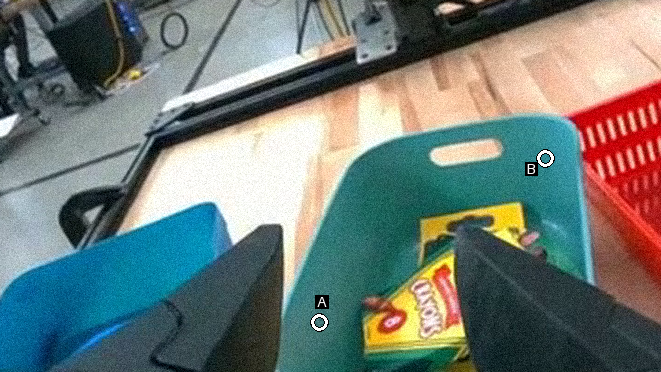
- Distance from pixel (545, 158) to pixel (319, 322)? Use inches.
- 6.7 in
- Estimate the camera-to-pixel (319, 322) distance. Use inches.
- 12.6 in
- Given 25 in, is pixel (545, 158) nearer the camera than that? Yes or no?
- yes
